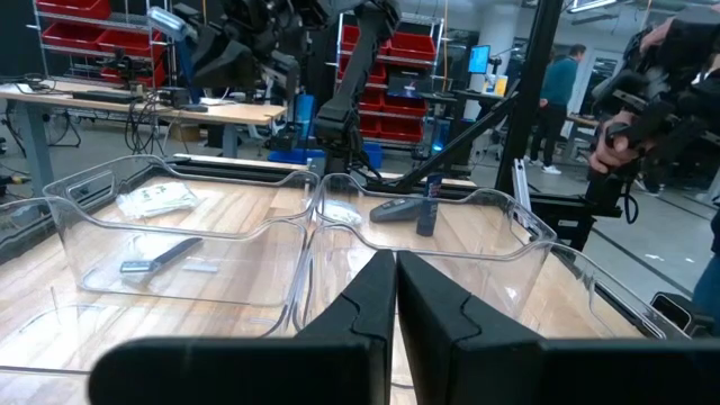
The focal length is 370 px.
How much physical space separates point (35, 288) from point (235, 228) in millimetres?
238

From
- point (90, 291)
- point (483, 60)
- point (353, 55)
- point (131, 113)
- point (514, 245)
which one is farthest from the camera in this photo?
point (483, 60)

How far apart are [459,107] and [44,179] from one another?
10.825 ft

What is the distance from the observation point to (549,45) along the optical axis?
692mm

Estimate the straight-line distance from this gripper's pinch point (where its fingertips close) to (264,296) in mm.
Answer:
308

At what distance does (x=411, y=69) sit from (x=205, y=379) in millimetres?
3929

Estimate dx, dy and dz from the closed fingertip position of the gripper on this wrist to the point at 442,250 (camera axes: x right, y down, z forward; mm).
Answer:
(112, 49, 450)

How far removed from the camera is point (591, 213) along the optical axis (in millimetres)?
803

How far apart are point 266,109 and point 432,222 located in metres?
1.880

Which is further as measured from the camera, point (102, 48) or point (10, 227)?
point (102, 48)

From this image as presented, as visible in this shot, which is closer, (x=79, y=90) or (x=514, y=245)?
(x=514, y=245)

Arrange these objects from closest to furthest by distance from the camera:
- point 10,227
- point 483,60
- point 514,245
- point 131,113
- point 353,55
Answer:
point 10,227, point 514,245, point 353,55, point 131,113, point 483,60

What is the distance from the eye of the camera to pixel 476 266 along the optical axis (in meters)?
0.357

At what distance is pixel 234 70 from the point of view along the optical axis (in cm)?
43.5

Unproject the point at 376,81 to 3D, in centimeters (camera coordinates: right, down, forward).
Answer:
(13.8, -129.8, 378.6)

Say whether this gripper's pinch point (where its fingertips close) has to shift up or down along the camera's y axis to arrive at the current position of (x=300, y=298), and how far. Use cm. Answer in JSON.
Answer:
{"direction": "down", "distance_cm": 7.9}

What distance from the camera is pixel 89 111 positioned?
209.7 cm

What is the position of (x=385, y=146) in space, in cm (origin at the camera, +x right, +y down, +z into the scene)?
(25.1, -67.0, 411.6)

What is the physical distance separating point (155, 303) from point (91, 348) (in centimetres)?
6.6

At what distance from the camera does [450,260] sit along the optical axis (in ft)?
1.160

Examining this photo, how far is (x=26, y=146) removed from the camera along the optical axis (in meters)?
2.162

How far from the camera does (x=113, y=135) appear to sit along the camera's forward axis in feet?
12.413

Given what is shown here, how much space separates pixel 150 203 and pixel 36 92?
191.3cm

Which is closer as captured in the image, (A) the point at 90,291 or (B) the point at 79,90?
(A) the point at 90,291

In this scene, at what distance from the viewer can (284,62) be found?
1.504 feet

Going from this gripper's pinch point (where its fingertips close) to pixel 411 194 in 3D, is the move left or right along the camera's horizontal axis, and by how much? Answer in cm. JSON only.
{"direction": "right", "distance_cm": 9.2}

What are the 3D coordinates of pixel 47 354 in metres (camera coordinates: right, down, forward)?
(-0.257, 0.121, 0.294)
